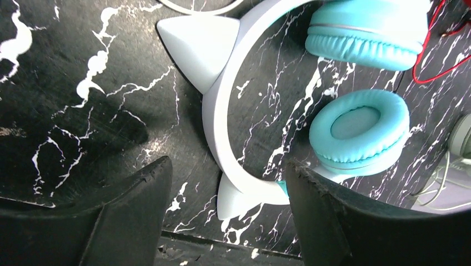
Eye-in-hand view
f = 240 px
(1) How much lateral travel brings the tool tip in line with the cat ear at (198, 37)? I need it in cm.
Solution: left: 1.7
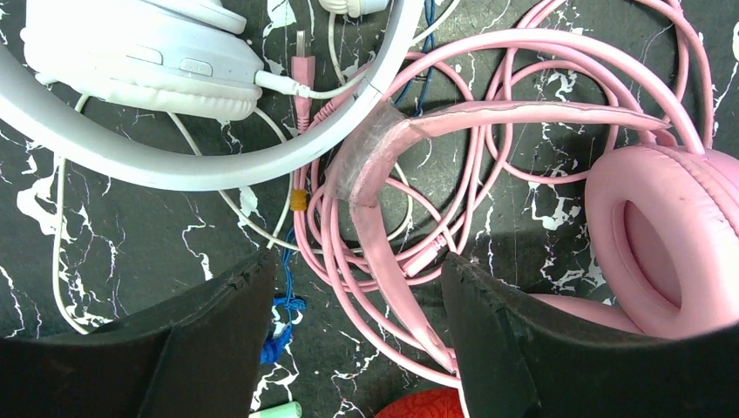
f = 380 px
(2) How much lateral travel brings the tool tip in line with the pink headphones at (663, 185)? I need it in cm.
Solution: right: 12.5
